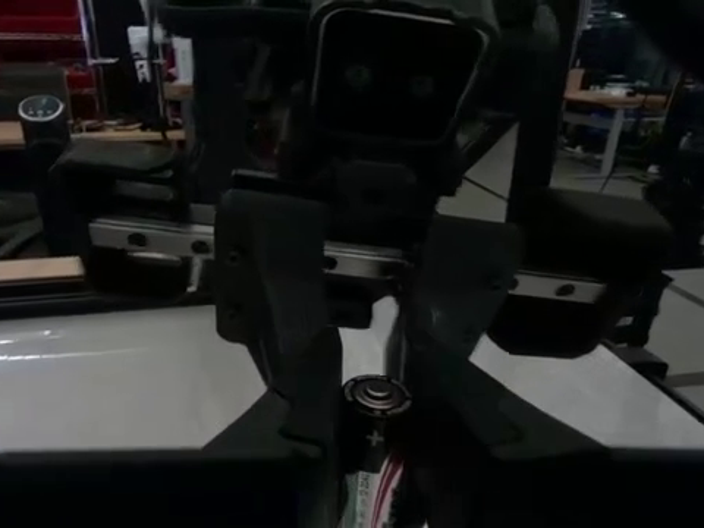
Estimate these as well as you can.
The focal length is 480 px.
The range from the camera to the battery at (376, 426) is 3.4 inches.
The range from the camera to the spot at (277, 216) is 5.4 inches.
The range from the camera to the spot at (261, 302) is 5.2 inches.
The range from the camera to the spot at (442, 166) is 6.0 inches.
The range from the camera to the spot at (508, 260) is 5.8 inches.
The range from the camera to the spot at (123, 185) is 5.7 inches.
